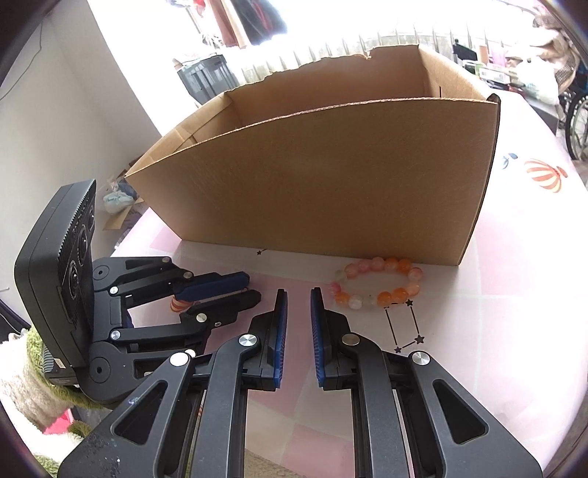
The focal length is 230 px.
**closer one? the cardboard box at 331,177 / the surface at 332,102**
cardboard box at 331,177

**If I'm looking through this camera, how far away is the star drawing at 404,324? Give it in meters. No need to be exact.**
0.12

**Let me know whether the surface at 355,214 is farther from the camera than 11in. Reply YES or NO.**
NO

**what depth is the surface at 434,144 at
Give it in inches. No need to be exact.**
3

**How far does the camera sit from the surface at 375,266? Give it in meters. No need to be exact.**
0.15

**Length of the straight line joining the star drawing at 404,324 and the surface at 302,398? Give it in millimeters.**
75

